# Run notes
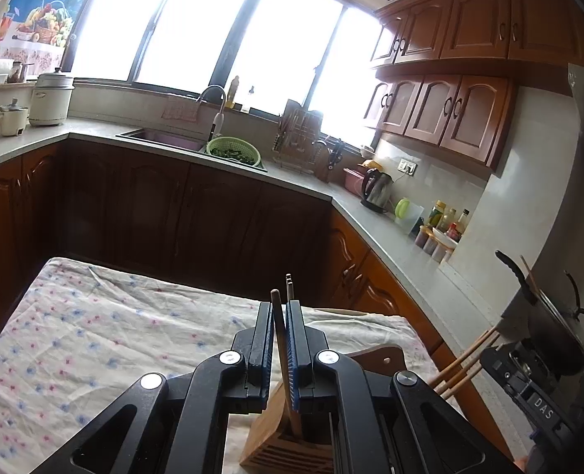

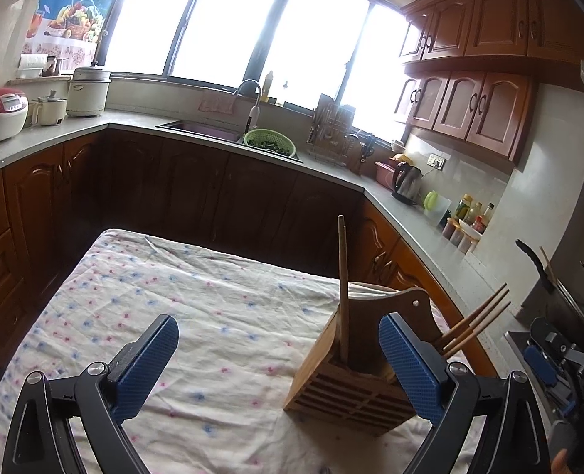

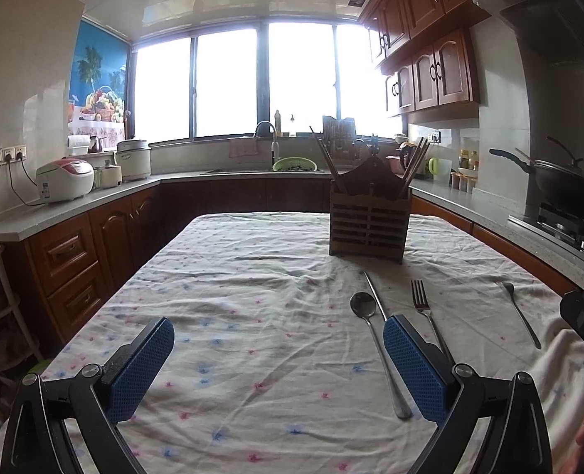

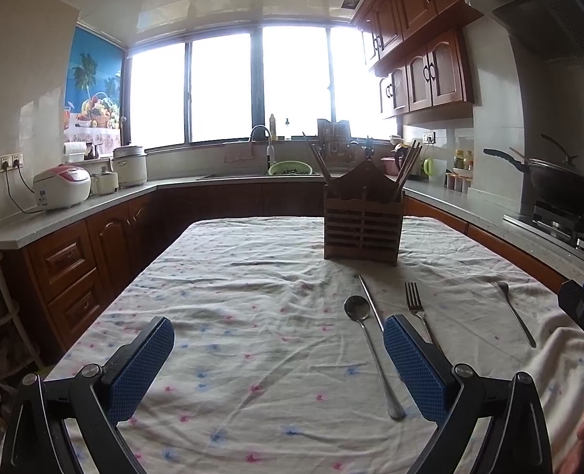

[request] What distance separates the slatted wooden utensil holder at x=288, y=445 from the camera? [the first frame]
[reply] Around 151mm.
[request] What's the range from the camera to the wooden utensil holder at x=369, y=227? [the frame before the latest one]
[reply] Roughly 448mm from the viewpoint.
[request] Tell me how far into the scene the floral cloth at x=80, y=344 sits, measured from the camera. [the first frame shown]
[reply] The camera is 225mm from the floral cloth at x=80, y=344.
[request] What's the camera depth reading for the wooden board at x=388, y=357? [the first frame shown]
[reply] 189mm or so.
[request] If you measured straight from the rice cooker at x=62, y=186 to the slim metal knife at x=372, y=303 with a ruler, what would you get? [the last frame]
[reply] Roughly 1338mm in a straight line.
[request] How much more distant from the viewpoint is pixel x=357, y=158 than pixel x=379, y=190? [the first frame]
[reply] I'd say 419mm.
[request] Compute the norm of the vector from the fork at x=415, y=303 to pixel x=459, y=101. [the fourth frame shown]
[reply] They're about 1170mm apart.
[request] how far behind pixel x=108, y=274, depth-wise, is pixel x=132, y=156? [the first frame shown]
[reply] 646mm behind.
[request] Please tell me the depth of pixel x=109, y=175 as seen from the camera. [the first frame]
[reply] Pixel x=109, y=175 sits about 1004mm away.
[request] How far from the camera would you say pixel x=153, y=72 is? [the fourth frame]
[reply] It's about 1892mm away.
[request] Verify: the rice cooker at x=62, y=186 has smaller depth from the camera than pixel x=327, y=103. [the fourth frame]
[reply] Yes.
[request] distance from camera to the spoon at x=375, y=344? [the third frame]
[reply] I'd say 249mm.
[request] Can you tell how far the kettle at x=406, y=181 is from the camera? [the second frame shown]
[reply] Depth: 1388mm.
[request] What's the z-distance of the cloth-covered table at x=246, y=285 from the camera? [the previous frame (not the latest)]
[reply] The camera is 365mm from the cloth-covered table at x=246, y=285.
